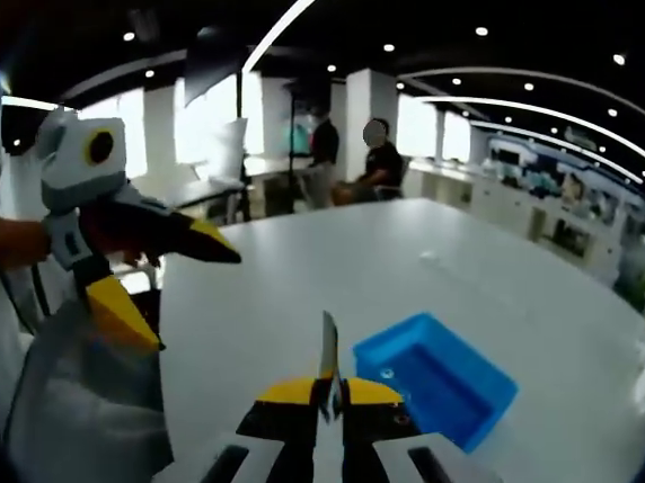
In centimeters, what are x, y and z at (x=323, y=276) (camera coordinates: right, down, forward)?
(0.1, 7.0, 47.5)

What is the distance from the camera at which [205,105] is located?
10.676 ft

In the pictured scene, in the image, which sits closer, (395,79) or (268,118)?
(395,79)

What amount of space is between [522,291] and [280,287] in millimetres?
548

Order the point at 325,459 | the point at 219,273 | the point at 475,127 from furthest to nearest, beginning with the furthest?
the point at 475,127 → the point at 219,273 → the point at 325,459

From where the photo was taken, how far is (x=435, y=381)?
0.239 meters

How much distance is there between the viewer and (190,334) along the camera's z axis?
0.311m

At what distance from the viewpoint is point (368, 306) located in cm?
38.7

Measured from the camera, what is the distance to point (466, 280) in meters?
0.454

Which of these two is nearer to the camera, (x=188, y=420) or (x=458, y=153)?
(x=188, y=420)

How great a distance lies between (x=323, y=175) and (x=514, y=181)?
3.906 m

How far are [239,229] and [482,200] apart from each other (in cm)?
241.0

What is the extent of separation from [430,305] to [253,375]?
311 millimetres

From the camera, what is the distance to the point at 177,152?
3360 millimetres

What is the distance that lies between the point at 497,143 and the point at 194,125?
21.315 ft

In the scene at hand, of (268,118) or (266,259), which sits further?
(268,118)

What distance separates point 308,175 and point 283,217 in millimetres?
1622

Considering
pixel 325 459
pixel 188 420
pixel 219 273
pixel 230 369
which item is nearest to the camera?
pixel 325 459

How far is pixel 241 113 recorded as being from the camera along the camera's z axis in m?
0.798

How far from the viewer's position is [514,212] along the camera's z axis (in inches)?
69.65

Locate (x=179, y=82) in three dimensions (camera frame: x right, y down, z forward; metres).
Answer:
(-2.459, -2.807, 2.903)

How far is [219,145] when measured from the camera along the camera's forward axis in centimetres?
87.6

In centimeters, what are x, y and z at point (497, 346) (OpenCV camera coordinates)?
(27.8, 16.0, 27.7)
